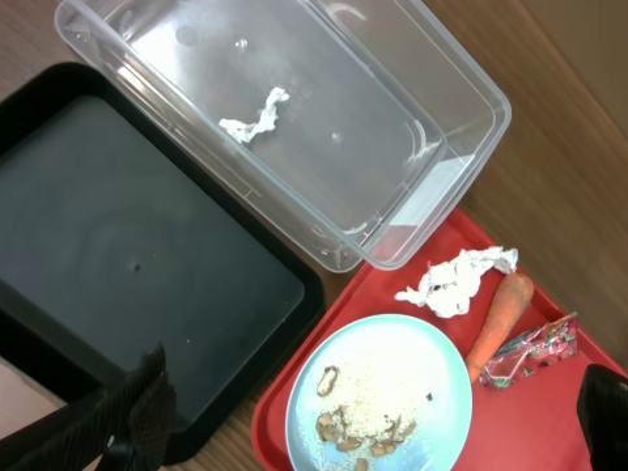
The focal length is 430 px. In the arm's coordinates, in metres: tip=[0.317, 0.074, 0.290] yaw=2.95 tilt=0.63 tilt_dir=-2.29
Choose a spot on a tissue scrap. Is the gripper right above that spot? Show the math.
Tissue scrap: pixel (263, 119)
Going straight down, the gripper lands at: (259, 298)
Gap right in the image ≈ -0.001 m
Gap up in the image ≈ 0.161 m
Image right, in the arm's axes = (cos(yaw), sin(yaw)) = (cos(2.95), sin(2.95)) = (-0.982, 0.190)
Image up, in the arm's axes = (-sin(yaw), cos(yaw)) = (-0.190, -0.982)
Move = gap right × image right + gap up × image up = -0.001 × (-0.982, 0.190) + 0.161 × (-0.190, -0.982) = (-0.030, -0.158) m
Target = tip + move = (0.317, 0.074) + (-0.030, -0.158) = (0.287, -0.084) m
Length of the move = √((-0.030)² + (-0.158)²) = 0.161 m
Lined up (within 0.02 m)? 0.161 ≥ 0.02, so no
